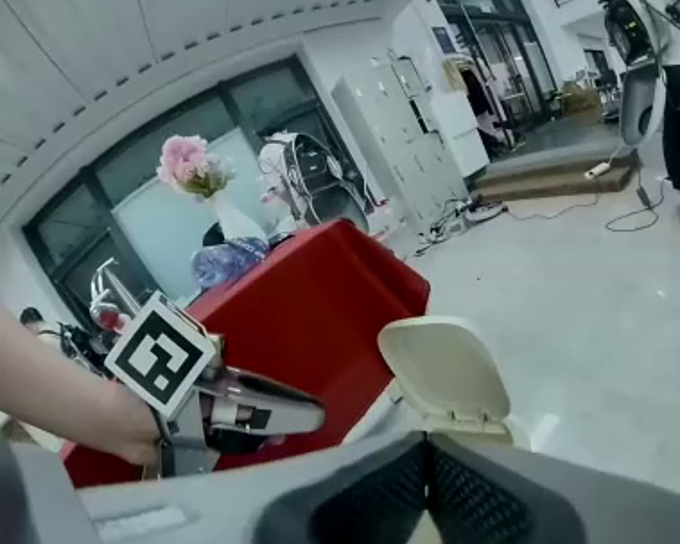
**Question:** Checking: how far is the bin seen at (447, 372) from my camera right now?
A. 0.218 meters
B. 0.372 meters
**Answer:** B

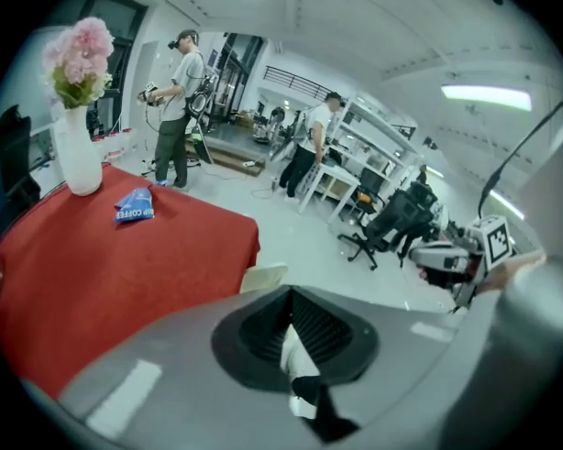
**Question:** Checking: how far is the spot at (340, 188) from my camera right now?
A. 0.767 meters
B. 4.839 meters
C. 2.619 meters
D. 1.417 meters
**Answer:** C

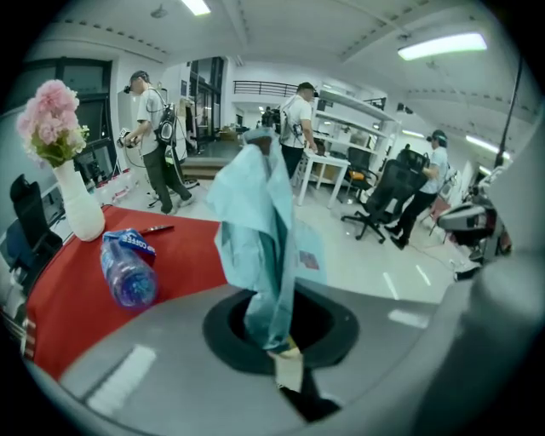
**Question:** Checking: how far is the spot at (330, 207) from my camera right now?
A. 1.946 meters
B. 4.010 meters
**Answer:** A

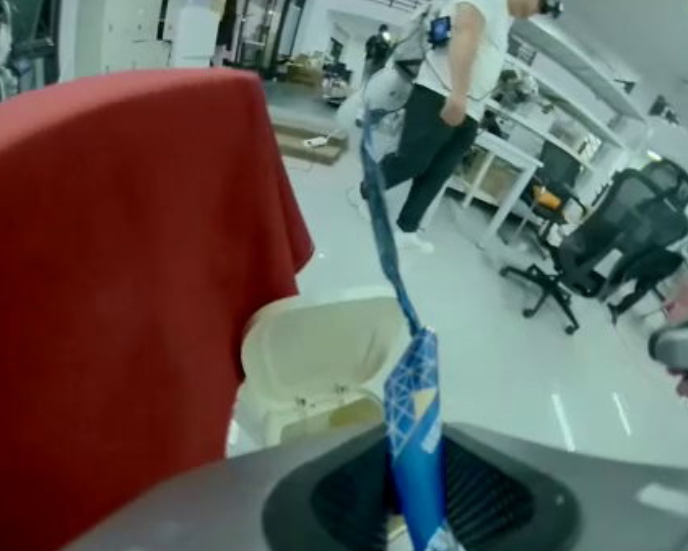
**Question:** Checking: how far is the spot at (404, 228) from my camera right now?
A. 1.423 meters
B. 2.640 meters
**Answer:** A

